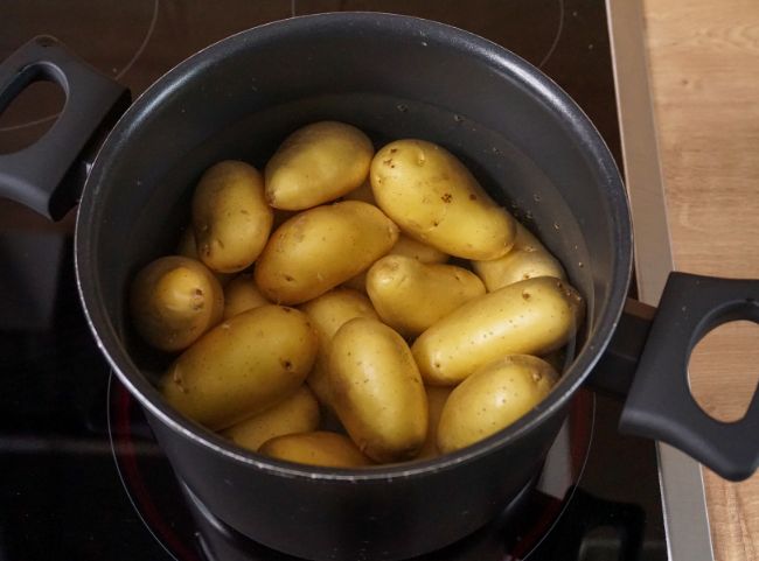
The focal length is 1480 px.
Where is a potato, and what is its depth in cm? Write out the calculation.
Location: (499, 329)
Endpoints: (417, 360), (580, 297)
Apparent span = sqrt((580 - 417)^2 + (360 - 297)^2) = 175 px
Actual span: about 7.1 cm
Depth = focal length * actual span / apparent span = 1480 * 7.1 / 175 = 60.0 cm
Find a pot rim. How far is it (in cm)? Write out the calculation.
Location: (402, 469)
Endpoints: (79, 282), (626, 212)
Apparent span = sqrt((626 - 79)^2 + (282 - 212)^2) = 551 px
Actual span: about 20.2 cm
Depth = focal length * actual span / apparent span = 1480 * 20.2 / 551 = 54.3 cm
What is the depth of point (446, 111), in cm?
64.6
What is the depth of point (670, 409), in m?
0.54
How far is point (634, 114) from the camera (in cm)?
73.3
